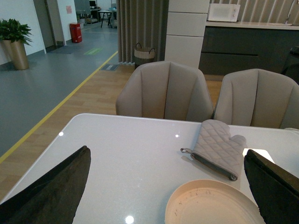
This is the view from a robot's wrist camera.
Lining my fingers up with the empty cream plate at (210, 205) takes a sideways move of 135 millimetres to the right.
To line the gripper up with the empty cream plate at (210, 205) in its own frame, it must move 332 millimetres down.
To be level with the empty cream plate at (210, 205), the gripper must still advance 192 millimetres.
